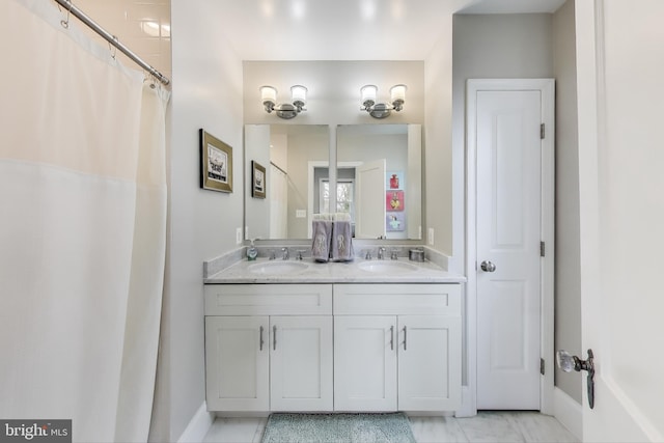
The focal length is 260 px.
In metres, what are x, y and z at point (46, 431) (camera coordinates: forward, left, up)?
(0.77, 0.85, -0.62)

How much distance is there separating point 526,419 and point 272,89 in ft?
9.53

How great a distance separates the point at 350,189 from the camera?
2211 mm

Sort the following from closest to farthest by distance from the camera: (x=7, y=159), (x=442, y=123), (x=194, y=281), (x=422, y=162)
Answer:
(x=7, y=159)
(x=194, y=281)
(x=442, y=123)
(x=422, y=162)

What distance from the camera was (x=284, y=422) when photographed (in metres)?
1.58

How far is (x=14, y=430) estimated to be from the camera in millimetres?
718

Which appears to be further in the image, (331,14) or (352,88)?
(352,88)

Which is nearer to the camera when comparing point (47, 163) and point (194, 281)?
point (47, 163)

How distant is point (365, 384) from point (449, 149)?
1556 mm

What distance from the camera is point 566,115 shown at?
5.09ft

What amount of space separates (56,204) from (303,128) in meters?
1.71

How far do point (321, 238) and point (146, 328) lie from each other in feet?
3.94

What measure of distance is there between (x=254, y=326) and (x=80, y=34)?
4.81ft

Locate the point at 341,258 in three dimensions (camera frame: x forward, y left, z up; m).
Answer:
(2.02, -0.08, -0.29)

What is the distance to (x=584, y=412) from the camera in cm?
63

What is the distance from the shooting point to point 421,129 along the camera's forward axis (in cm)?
215

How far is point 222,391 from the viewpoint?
1.55 meters

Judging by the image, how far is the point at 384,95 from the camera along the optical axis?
2.18m

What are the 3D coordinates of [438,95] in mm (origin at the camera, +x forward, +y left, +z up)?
(1868, -766, 905)

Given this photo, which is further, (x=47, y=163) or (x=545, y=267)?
(x=545, y=267)

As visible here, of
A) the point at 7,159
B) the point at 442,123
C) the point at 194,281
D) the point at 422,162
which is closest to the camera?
the point at 7,159

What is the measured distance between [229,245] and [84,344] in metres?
1.08

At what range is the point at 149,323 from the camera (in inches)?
43.8
